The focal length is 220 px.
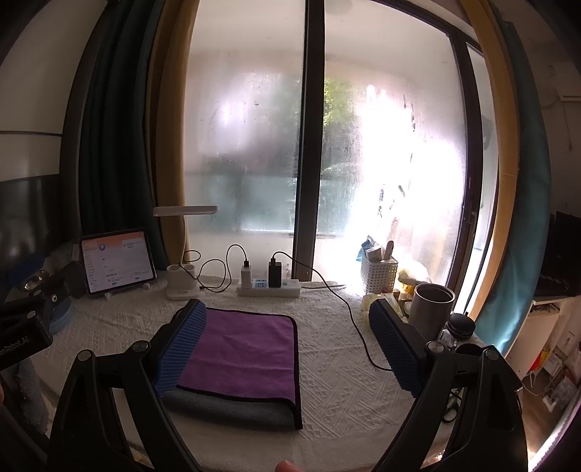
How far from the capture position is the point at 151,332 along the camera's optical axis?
419 mm

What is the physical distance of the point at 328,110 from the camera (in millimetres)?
718

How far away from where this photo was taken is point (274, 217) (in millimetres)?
845

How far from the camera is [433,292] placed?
1.276 feet

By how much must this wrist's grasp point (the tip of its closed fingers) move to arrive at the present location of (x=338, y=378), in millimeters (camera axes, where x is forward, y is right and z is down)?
(220, 95, 226)

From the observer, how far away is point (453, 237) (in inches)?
35.81

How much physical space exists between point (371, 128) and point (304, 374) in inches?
32.66

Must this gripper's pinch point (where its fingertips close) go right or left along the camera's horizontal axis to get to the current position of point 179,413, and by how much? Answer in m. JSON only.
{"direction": "left", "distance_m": 0.170}

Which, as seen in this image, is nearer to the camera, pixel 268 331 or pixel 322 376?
pixel 322 376

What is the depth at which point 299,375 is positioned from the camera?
14.18 inches

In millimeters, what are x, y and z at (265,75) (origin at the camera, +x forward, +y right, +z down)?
(692, -82, -626)

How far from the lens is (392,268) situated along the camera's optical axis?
0.628 meters

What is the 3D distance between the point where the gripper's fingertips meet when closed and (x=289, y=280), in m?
0.589

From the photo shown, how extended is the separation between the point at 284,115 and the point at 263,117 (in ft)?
0.266

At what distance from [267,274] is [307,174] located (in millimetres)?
431

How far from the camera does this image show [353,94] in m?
0.702

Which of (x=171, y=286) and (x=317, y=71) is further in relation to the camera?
(x=317, y=71)

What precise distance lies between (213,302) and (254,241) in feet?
1.088

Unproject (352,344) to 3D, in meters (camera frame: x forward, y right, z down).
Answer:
(0.446, 0.146, 0.238)

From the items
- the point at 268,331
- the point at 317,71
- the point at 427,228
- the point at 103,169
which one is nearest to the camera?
the point at 268,331

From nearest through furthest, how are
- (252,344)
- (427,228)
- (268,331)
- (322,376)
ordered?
(322,376)
(252,344)
(268,331)
(427,228)

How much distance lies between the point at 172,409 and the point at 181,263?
462 mm

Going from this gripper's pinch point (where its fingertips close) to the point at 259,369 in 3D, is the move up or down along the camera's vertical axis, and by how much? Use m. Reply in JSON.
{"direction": "down", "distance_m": 0.210}

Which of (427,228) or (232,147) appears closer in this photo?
(232,147)

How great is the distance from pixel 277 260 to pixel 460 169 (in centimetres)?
97.7

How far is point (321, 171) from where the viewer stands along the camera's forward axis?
0.776 metres

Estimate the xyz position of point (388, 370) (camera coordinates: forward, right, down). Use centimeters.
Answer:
(35.3, 20.1, 26.3)
